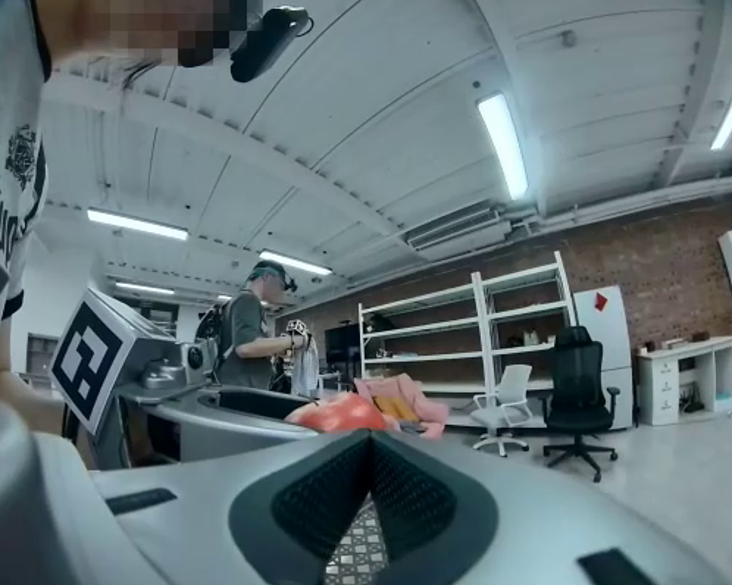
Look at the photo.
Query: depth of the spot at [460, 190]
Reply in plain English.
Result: Looking through the camera, the spot at [460, 190] is about 199 cm away.
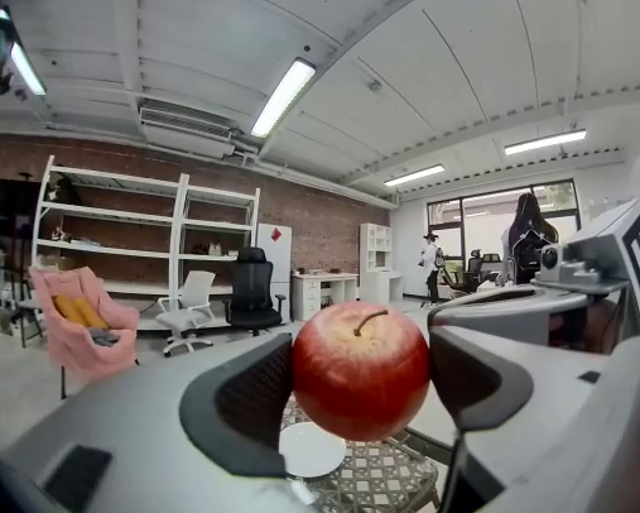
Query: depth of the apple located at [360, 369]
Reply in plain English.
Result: Looking through the camera, the apple located at [360, 369] is about 8 cm away.
